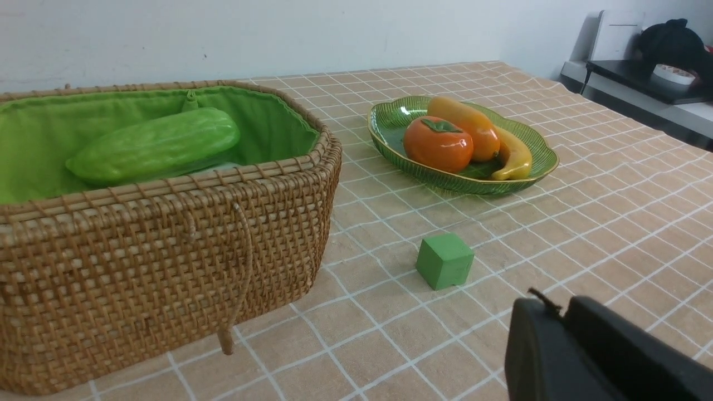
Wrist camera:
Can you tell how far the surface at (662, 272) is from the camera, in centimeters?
Estimated at 56.3 cm.
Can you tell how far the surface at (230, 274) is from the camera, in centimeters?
Estimated at 34.9 cm.
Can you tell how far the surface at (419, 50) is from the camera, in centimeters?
Estimated at 104.3 cm.
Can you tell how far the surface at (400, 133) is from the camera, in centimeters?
Estimated at 73.3 cm.
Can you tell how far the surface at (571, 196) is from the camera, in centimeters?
Estimated at 68.9 cm.
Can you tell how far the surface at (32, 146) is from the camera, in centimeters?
Estimated at 37.6 cm.
